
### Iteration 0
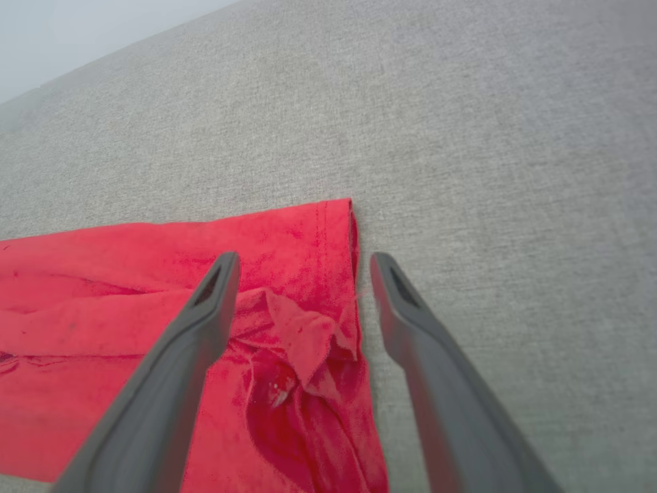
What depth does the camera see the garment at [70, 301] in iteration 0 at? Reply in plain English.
7.1 inches from the camera.

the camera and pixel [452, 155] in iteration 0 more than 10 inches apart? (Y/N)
N


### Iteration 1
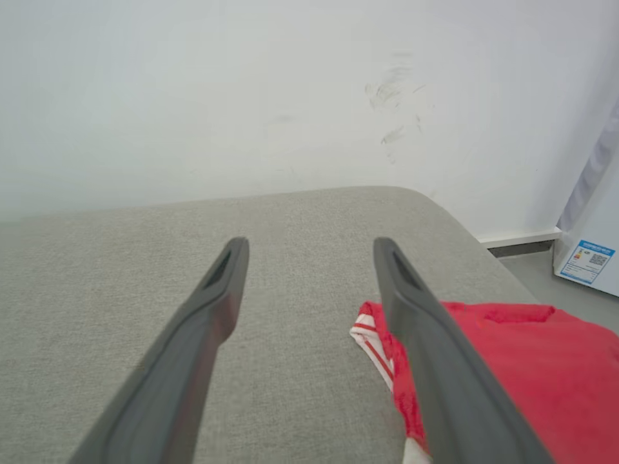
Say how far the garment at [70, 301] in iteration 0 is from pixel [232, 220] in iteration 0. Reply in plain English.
It comes to 4.2 inches.

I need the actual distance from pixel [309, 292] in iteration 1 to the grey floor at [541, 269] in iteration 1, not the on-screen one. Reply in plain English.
approx 30.6 inches

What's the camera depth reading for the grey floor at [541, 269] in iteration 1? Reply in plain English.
It's 31.2 inches away.

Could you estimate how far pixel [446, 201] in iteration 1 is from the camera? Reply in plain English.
28.4 inches or so.

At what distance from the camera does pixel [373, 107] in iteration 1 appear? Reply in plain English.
22.7 inches, roughly.

